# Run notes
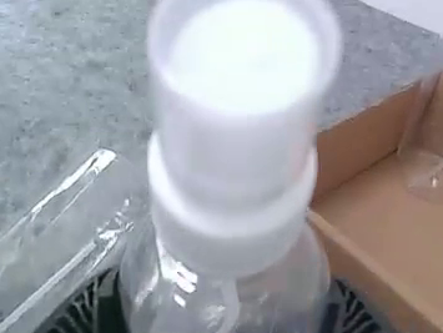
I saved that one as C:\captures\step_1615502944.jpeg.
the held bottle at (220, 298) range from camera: 11 cm
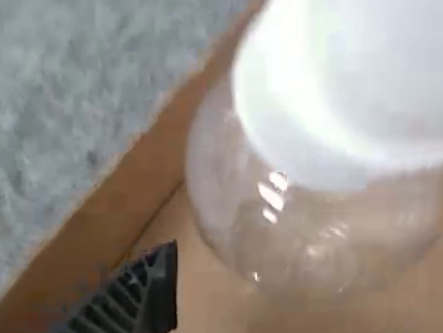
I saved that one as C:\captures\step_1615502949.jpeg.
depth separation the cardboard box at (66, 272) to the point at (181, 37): 7 cm
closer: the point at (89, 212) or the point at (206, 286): the point at (89, 212)
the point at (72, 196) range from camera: 19 cm
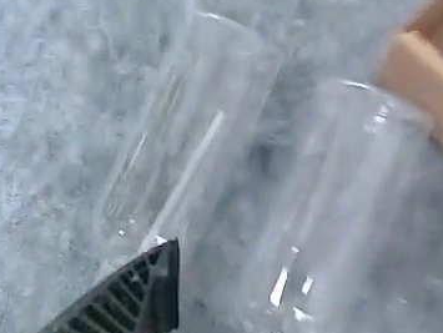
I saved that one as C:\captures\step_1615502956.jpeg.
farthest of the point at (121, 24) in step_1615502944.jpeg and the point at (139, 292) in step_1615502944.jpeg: the point at (121, 24) in step_1615502944.jpeg
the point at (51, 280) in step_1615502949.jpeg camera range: 14 cm
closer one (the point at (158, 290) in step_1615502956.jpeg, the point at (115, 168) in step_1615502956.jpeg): the point at (158, 290) in step_1615502956.jpeg
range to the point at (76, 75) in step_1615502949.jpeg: 21 cm
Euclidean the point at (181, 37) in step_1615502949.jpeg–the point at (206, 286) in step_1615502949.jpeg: 10 cm
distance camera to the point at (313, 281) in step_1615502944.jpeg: 11 cm
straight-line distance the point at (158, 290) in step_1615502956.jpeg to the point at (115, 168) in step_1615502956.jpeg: 14 cm
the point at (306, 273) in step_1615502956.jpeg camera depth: 23 cm
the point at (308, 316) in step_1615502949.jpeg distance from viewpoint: 17 cm
